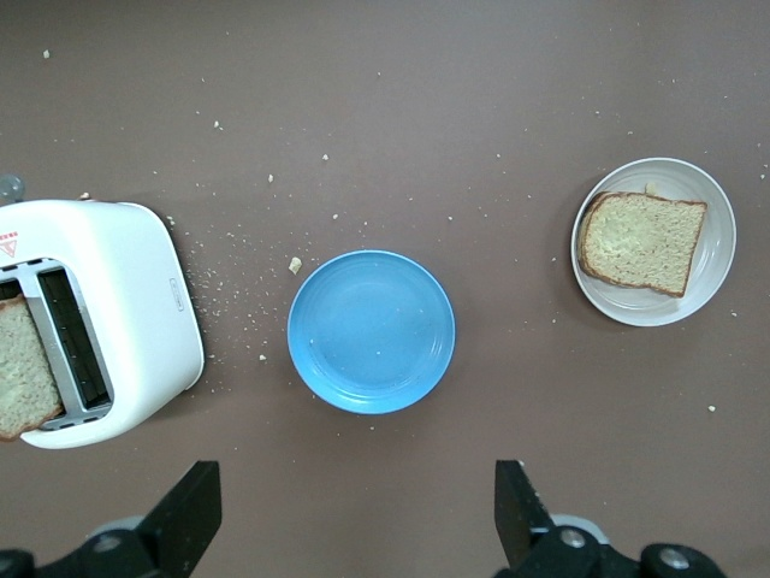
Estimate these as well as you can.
Robot, how far up or down in your own frame do you need to shift to line up with the white toaster near x=94, y=267? [millimeters] Answer in a sentence.
To bring the jaws onto the white toaster near x=94, y=267 vertically in the wrist view, the gripper should travel 64 mm up.
Estimate how much forward motion is left before the fingertips come level with the blue plate near x=369, y=316. [millimeters] Answer in a sentence.
Moving straight along its axis, the tool tip reaches the level of the blue plate near x=369, y=316 after 403 mm.
left or right to line up w/ the white toaster near x=94, y=267? Answer in a sentence.
The side of the gripper that the white toaster near x=94, y=267 is on is the left.
